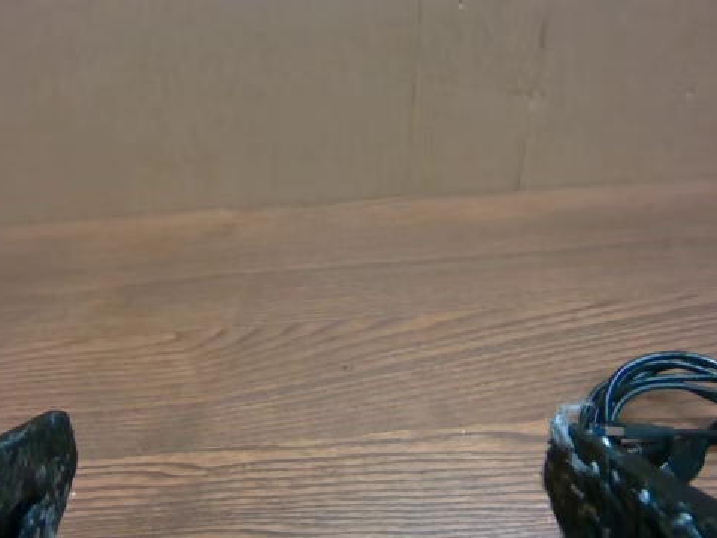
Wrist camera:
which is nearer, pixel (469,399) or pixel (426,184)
pixel (469,399)
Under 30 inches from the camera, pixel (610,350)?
Yes
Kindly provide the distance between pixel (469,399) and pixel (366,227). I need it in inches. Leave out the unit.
10.7
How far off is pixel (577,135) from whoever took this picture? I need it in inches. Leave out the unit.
24.8
